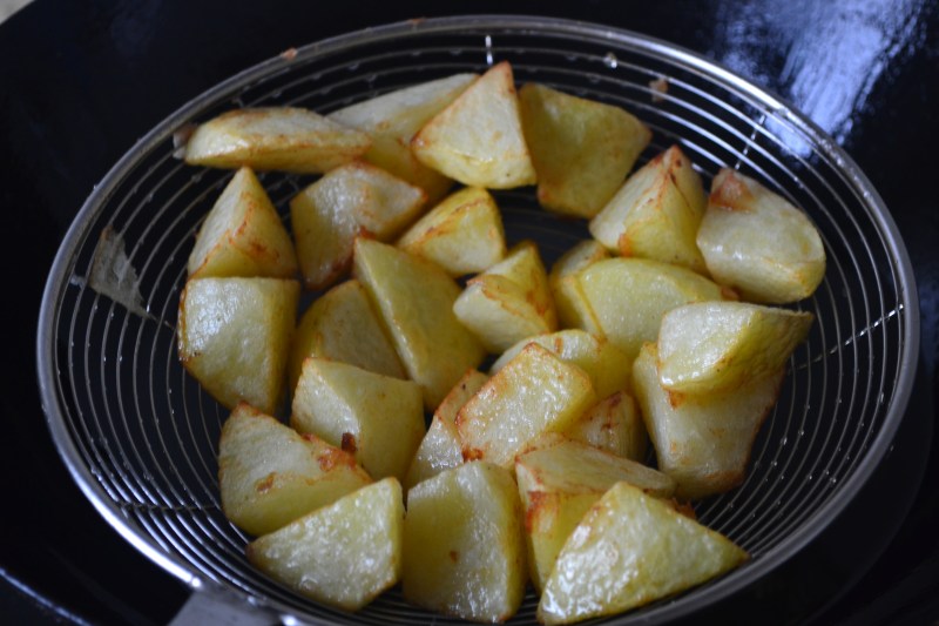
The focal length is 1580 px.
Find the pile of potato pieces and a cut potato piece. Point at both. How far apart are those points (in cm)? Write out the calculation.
Pile of potato pieces: pixel (465, 307), depth ≈ 42.6 cm
Cut potato piece: pixel (632, 557), depth ≈ 35.7 cm
Gap across the image ≈ 6.8 cm
Depth gap = 42.6 - 35.7 = 6.9 cm
Distance = sqrt(gap across the image^2 + depth gap^2) = sqrt(6.8^2 + 6.9^2) = 9.7 cm
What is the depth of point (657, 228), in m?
0.434
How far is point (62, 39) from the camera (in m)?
0.471
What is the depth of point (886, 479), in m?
0.406
